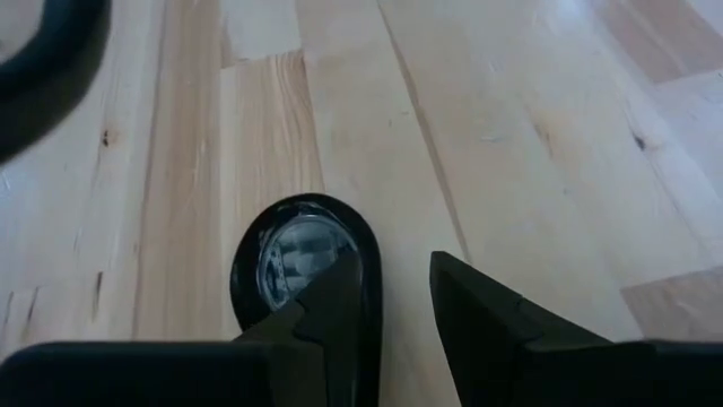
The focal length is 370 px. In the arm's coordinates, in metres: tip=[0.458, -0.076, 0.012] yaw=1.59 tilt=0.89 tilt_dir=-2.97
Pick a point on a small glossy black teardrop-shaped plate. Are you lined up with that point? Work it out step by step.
Small glossy black teardrop-shaped plate: at (310, 230)
Spot straight below the gripper: (403, 289)
Offset right in the image: about -0.032 m
Offset up in the image: about 0.021 m
Image right, in the arm's axes = (cos(yaw), sin(yaw)) = (cos(1.59), sin(1.59)) = (-0.019, 1.000)
Image up, in the arm's axes = (-sin(yaw), cos(yaw)) = (-1.000, -0.019)
Move = offset right * image right + offset up * image up = -0.032 * (-0.019, 1.000) + 0.021 * (-1.000, -0.019) = (-0.020, -0.032) m
Target = tip + move = (0.458, -0.076) + (-0.020, -0.032) = (0.438, -0.108) m
Length of the move = sqrt((-0.020)^2 + (-0.032)^2) = 0.038 m
Lined up (within 0.02 m)? 0.038 >= 0.02, so no
